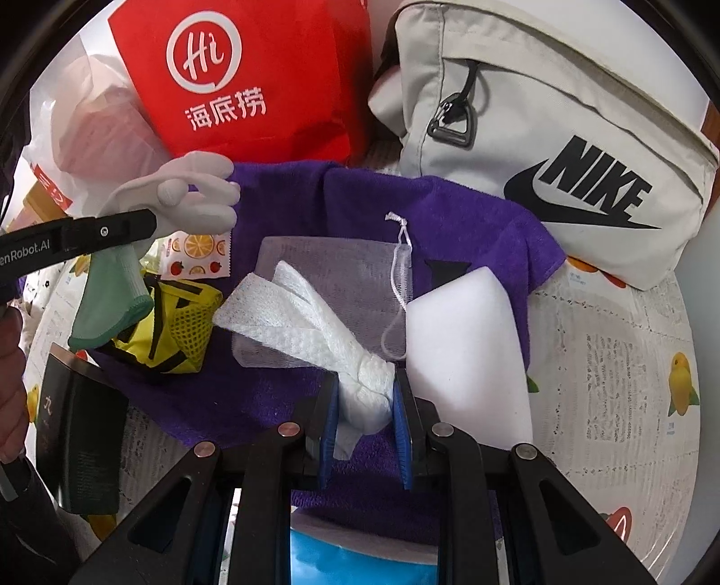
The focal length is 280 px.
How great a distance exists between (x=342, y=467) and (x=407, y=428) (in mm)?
65

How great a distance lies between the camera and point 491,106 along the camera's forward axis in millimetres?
130

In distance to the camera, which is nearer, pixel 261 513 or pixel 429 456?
pixel 261 513

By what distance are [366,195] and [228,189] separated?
0.319 ft

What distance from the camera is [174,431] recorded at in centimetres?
11.3

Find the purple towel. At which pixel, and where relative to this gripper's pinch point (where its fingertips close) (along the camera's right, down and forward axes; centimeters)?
[450, 211], offset (5.7, -10.1, 4.7)

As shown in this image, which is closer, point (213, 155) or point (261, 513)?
point (261, 513)

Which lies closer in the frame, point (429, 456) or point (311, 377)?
point (429, 456)

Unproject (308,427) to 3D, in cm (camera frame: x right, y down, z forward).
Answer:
(-1.8, 3.8, 7.9)

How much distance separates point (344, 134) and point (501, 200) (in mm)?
138

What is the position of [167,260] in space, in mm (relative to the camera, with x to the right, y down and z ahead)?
(-159, -37, 179)

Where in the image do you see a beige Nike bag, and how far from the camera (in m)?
(562, 149), 0.123 m

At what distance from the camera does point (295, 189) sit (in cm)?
19.6

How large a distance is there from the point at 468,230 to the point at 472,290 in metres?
0.072

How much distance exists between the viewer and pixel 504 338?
4.03 inches

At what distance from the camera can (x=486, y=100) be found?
0.426ft

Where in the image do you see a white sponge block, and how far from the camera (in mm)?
(468,346), 111 mm

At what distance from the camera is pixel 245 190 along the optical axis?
0.691ft

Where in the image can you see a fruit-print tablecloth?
(620, 360)

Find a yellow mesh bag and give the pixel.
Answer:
(179, 328)

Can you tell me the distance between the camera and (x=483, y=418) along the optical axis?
0.093 metres

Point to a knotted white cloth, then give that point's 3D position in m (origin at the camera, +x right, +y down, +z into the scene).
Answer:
(311, 324), at (-0.023, 0.008, 0.114)

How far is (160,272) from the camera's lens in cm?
17.5
